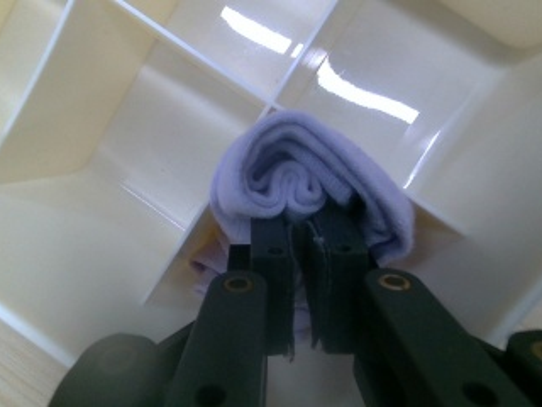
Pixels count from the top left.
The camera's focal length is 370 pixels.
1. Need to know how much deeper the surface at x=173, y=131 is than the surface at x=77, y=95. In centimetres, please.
Looks like 2.7 cm.
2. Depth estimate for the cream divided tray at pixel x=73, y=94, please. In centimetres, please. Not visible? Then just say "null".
Approximately 11.1 cm.
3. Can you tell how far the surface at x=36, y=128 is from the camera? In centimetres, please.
10.5 cm, roughly.
